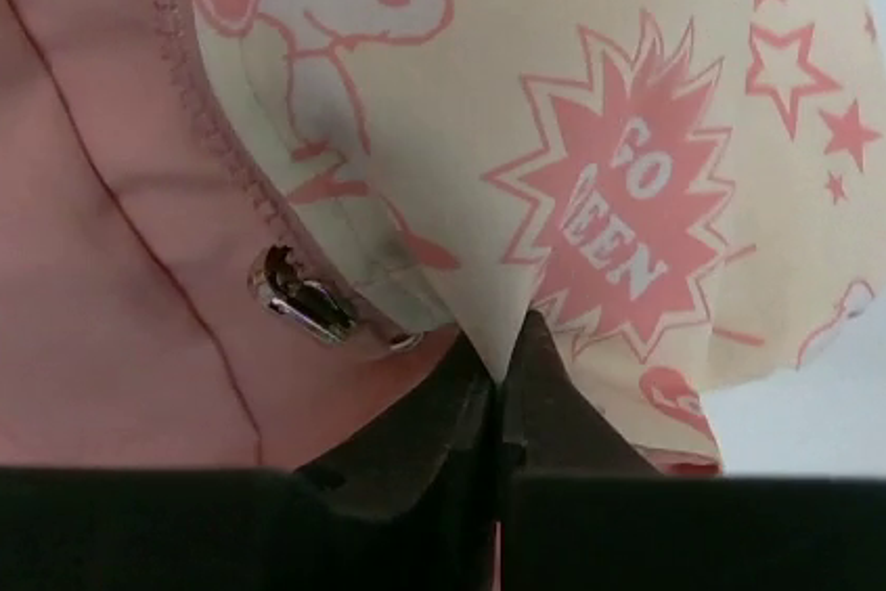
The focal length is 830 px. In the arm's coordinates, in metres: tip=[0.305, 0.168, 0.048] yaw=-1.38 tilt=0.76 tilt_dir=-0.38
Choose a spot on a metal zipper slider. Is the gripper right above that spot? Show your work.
Metal zipper slider: pixel (304, 298)
Going straight down, the gripper lands at: (442, 278)
Error right in the picture ≈ -0.032 m
Error up in the picture ≈ 0.004 m
Picture right, in the arm's axes = (cos(yaw), sin(yaw)) = (cos(-1.38), sin(-1.38)) = (0.190, -0.982)
Picture up, in the arm's axes = (-sin(yaw), cos(yaw)) = (0.982, 0.190)
Move = error right · picture right + error up · picture up = -0.032 · (0.190, -0.982) + 0.004 · (0.982, 0.190) = (-0.002, 0.032) m
New position = tip + move = (0.305, 0.168) + (-0.002, 0.032) = (0.303, 0.200) m
Distance to move = √((-0.002)² + 0.032²) = 0.032 m
Lined up (within 0.02 m)? 0.032 ≥ 0.02, so no
